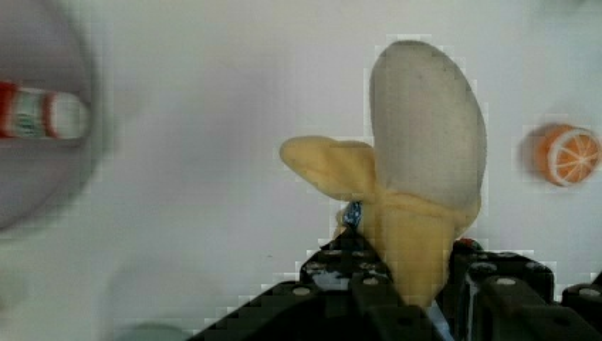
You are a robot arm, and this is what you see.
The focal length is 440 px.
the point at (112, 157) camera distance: 393 mm
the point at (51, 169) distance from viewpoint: 392 mm
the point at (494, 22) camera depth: 382 mm
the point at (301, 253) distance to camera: 375 mm
